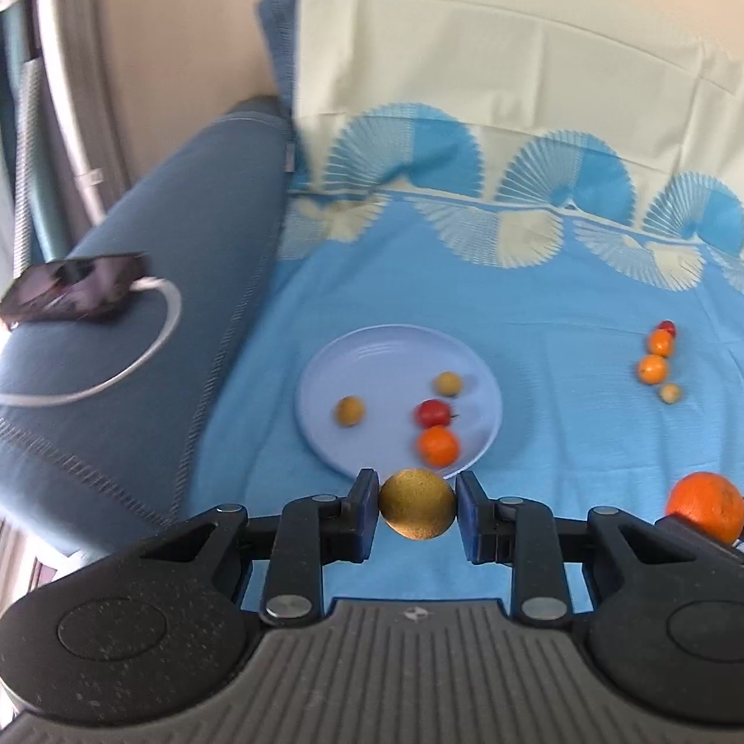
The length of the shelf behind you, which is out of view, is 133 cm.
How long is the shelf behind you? 133 cm
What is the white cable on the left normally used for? Charging a device
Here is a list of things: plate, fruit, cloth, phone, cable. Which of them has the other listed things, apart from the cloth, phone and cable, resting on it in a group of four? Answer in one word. Plate
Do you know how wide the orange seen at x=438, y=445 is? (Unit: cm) 3.5 centimeters
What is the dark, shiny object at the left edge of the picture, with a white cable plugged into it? A phone
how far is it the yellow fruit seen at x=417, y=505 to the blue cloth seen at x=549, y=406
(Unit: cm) About 35.2 centimeters.
